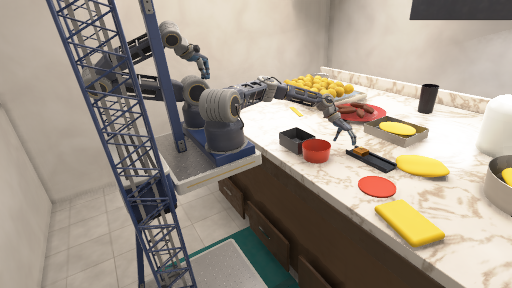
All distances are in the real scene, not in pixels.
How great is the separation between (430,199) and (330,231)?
44.9 centimetres

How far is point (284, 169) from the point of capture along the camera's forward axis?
141.2cm

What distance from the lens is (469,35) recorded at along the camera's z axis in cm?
229.8

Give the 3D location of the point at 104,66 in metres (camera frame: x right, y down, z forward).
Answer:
(-0.518, -0.265, 0.934)

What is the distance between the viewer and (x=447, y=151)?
1383 mm

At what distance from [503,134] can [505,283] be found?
783 millimetres

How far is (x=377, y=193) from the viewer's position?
1112 millimetres

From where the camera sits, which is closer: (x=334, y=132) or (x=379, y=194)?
(x=379, y=194)

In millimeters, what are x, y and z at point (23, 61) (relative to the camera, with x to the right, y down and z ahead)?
(-1832, -650, 2152)

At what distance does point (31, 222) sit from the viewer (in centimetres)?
201.2

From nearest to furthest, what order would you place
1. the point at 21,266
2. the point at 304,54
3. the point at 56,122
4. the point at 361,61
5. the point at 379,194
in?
the point at 379,194 < the point at 21,266 < the point at 56,122 < the point at 361,61 < the point at 304,54

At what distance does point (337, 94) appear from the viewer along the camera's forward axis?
2.074m

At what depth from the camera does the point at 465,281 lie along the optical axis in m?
0.758

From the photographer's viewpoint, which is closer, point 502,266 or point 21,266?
point 502,266

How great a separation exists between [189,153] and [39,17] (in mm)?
2025

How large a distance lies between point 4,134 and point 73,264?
3.611ft

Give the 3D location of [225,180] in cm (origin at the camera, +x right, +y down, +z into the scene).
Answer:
(-25.2, 30.2, 225.7)

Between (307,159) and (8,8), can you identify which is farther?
(8,8)

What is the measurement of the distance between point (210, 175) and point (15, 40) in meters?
2.224

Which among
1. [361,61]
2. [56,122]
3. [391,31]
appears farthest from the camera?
[361,61]

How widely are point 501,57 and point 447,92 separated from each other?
0.728 meters

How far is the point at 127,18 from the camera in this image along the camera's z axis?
2.403 metres

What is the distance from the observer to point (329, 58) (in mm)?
3716
